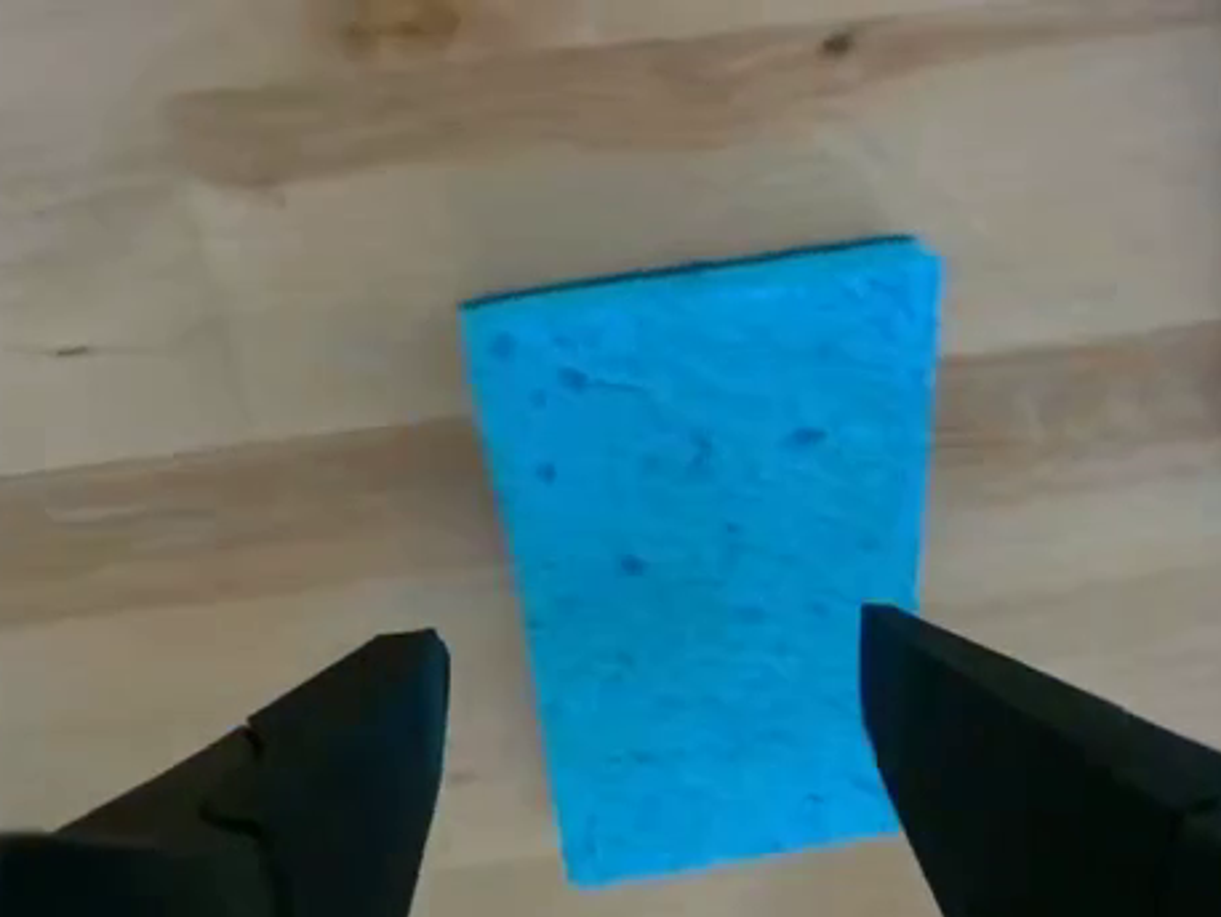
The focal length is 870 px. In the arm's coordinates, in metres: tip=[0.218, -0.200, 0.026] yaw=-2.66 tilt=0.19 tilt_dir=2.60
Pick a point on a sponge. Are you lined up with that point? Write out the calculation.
Sponge: pixel (710, 534)
Where the gripper would land: (622, 560)
Offset right in the picture ≈ 0.012 m
Offset up in the picture ≈ 0.004 m
Picture right, in the arm's axes = (cos(yaw), sin(yaw)) = (cos(-2.66), sin(-2.66)) = (-0.886, -0.463)
Picture up, in the arm's axes = (-sin(yaw), cos(yaw)) = (0.463, -0.886)
Move = offset right × picture right + offset up × picture up = 0.012 × (-0.886, -0.463) + 0.004 × (0.463, -0.886) = (-0.009, -0.009) m
Goal = tip + move = (0.218, -0.200) + (-0.009, -0.009) = (0.209, -0.209) m
Distance to move = √((-0.009)² + (-0.009)²) = 0.013 m
Lined up (within 0.02 m)? 0.013 < 0.02, so yes
